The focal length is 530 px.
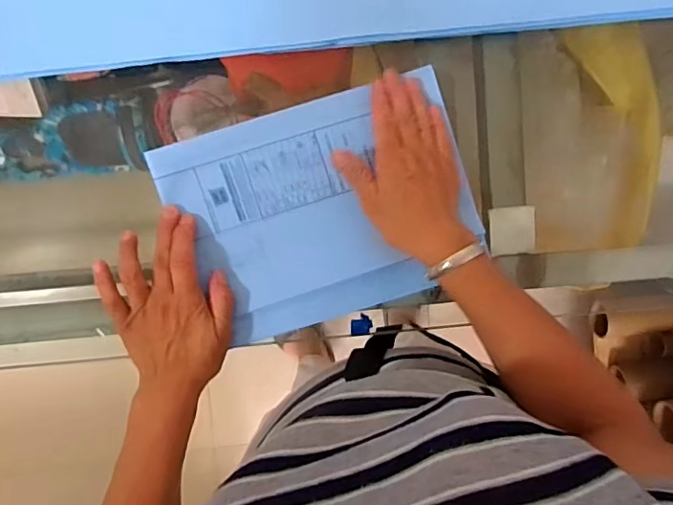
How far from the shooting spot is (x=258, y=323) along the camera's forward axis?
541 mm

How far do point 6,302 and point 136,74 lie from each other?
3.251 feet

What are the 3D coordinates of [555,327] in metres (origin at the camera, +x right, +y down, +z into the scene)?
(0.189, 0.064, 0.445)

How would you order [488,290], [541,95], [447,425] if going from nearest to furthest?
1. [447,425]
2. [488,290]
3. [541,95]

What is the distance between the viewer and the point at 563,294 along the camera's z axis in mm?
1569

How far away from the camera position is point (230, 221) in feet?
1.79

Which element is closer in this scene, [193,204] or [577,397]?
[577,397]

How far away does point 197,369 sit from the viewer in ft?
1.67

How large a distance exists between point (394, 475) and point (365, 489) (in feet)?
0.06

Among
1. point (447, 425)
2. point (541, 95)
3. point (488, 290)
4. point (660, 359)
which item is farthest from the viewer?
point (660, 359)

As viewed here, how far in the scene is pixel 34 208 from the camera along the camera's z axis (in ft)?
4.79

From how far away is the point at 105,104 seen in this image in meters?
1.28

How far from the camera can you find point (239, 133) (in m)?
0.54

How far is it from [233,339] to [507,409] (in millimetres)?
296

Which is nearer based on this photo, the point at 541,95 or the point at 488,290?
the point at 488,290

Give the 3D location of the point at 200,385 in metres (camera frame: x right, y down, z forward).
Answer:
(-0.129, 0.127, 0.511)

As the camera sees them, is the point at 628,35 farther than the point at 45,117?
No

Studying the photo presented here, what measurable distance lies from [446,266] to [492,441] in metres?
0.19

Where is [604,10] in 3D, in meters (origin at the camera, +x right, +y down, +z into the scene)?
(0.332, -0.298, 0.653)

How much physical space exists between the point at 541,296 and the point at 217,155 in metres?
1.25

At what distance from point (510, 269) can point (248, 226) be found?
28.0 centimetres

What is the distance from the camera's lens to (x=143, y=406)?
49.9 centimetres

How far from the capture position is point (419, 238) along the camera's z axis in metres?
0.49
